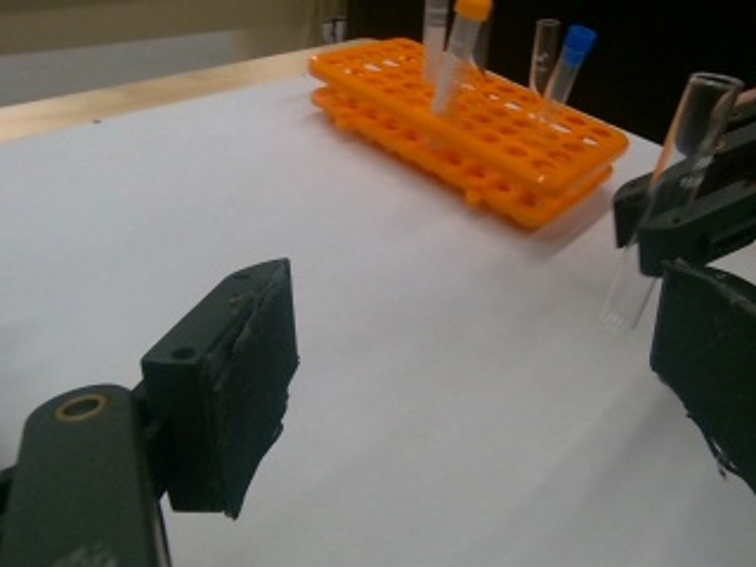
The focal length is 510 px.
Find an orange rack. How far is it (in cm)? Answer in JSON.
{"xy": [525, 161], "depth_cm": 33.7}
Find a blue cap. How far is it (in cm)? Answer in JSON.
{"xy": [579, 36], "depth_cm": 30.3}
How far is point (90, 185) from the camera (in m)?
0.333
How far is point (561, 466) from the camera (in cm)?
22.9
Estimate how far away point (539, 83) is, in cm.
38.5
